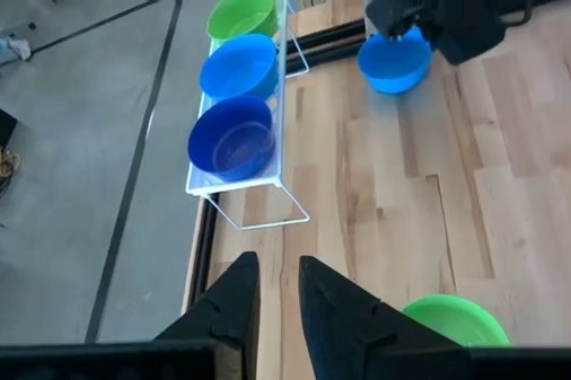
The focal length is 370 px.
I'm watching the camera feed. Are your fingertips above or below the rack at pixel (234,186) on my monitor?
Below.
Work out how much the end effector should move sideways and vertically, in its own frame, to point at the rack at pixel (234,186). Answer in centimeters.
Left: 2.9 cm and down: 8.0 cm.
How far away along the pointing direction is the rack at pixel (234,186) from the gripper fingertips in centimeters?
35.0 cm.
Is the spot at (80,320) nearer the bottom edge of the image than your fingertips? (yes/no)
Yes.
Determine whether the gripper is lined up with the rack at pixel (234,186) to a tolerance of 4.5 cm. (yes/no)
No.
